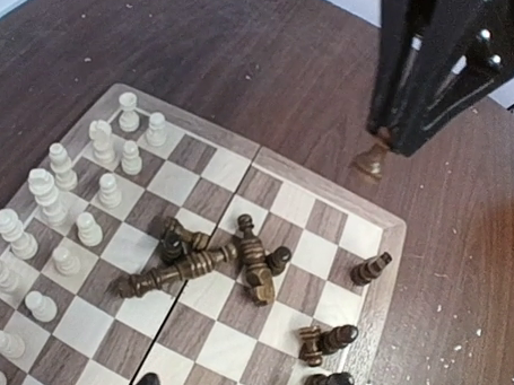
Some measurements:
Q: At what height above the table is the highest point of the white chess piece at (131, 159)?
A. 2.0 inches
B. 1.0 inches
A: A.
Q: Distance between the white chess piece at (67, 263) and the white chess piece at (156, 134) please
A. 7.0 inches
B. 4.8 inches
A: B.
